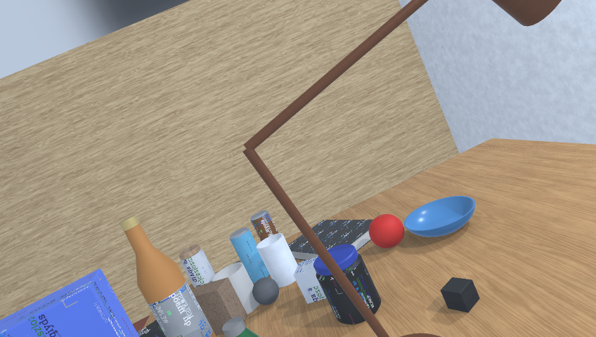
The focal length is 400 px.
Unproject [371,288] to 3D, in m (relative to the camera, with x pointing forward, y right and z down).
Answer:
(0.648, 0.119, 0.195)

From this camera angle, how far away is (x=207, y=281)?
114.1 cm

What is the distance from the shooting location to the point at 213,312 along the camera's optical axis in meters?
0.807

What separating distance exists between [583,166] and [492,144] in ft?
1.322

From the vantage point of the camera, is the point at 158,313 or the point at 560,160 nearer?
the point at 158,313

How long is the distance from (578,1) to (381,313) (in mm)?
2551

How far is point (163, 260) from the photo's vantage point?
28.26 inches

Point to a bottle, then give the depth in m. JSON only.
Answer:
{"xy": [165, 287], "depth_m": 0.701}

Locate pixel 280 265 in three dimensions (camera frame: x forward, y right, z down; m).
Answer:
(0.895, -0.040, 0.216)

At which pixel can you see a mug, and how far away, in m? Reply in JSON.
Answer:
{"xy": [278, 259], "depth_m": 0.893}

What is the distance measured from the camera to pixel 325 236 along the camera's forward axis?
102.5 centimetres

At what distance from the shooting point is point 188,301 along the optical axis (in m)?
0.723

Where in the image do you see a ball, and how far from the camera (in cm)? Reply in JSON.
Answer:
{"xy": [266, 291], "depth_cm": 82.6}

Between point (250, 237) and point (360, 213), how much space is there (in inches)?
13.33

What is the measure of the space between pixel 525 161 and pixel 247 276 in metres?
0.718

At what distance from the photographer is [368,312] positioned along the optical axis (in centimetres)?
46.6

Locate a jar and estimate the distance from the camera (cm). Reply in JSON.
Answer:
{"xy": [357, 278], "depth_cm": 63.2}

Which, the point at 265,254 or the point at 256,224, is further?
the point at 256,224

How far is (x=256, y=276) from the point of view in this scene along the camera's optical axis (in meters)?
0.984

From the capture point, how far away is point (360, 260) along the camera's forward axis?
64.8cm

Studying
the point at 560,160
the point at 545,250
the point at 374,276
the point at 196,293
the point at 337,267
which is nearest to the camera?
the point at 337,267
